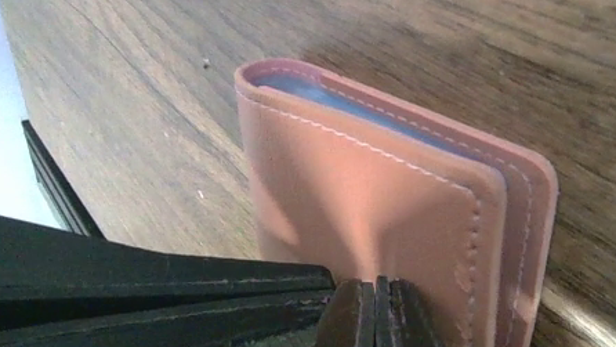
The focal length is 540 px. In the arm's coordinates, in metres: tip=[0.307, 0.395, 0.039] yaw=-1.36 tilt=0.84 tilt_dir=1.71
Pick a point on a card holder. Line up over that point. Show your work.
Card holder: at (370, 185)
Going straight down, the gripper lands at: (387, 302)
Gap right in the image ≈ -0.004 m
Gap up in the image ≈ 0.022 m
Image right, in the arm's axes = (cos(yaw), sin(yaw)) = (cos(-1.36), sin(-1.36)) = (0.209, -0.978)
Image up, in the arm's axes = (-sin(yaw), cos(yaw)) = (0.978, 0.209)
Move = gap right × image right + gap up × image up = -0.004 × (0.209, -0.978) + 0.022 × (0.978, 0.209) = (0.021, 0.009) m
Target = tip + move = (0.307, 0.395) + (0.021, 0.009) = (0.328, 0.404) m
Length of the move = √(0.021² + 0.009²) = 0.023 m
Lined up before the move (within 0.02 m)? 0.023 ≥ 0.02, so no
